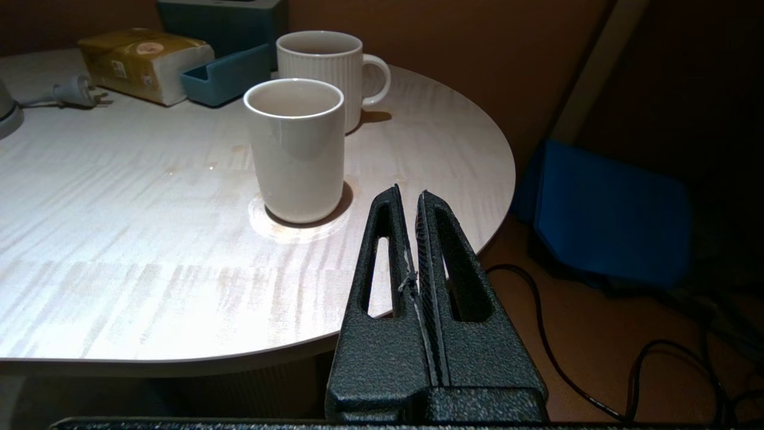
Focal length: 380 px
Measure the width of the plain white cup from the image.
6.8 cm
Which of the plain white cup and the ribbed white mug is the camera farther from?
the ribbed white mug
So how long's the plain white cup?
11.5 cm
